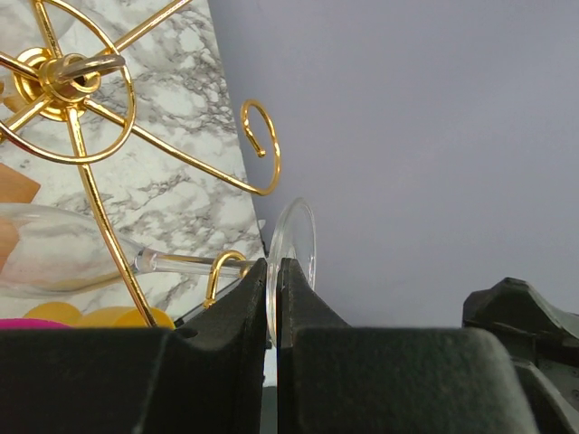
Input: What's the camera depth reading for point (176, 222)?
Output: 56.1 centimeters.
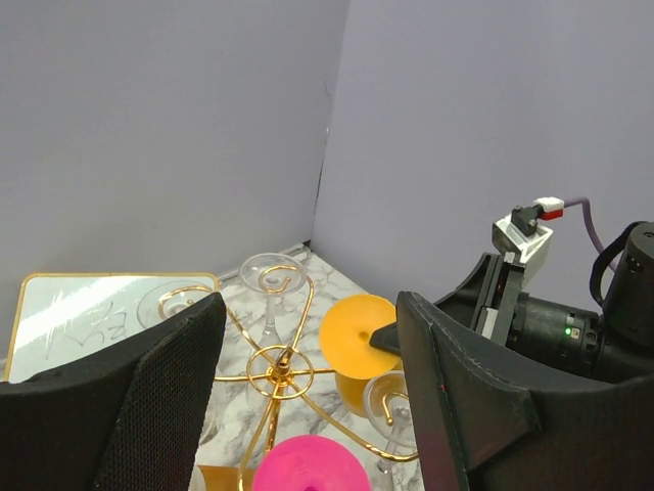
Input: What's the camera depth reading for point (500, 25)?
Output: 62.3 centimeters.
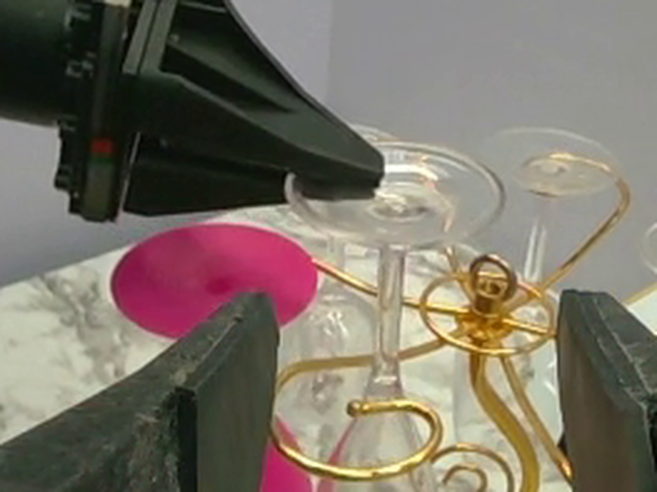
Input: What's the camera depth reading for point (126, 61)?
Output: 29.7 centimeters.
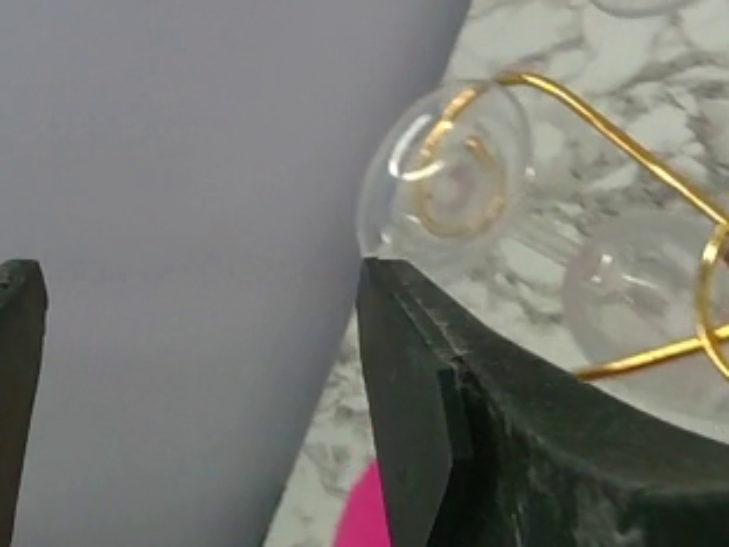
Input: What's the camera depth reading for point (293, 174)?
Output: 87.2 centimeters.
